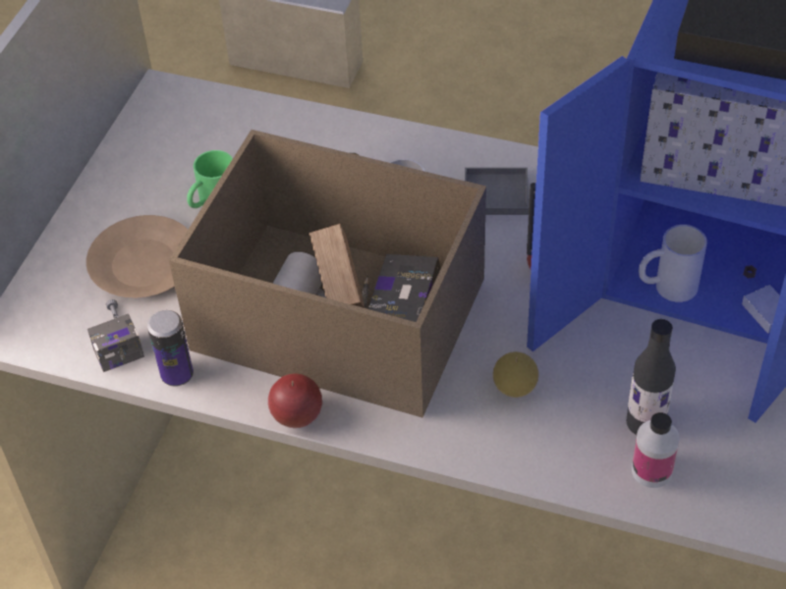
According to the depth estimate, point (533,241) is 2.12 metres from the camera.
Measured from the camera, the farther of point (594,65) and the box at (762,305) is point (594,65).
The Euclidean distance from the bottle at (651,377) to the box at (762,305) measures 0.33 metres.
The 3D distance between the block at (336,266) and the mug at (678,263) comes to 0.54 metres.
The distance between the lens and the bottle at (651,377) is 2.09 metres.
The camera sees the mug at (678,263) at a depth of 2.28 metres.
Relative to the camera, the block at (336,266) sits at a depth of 2.29 metres.
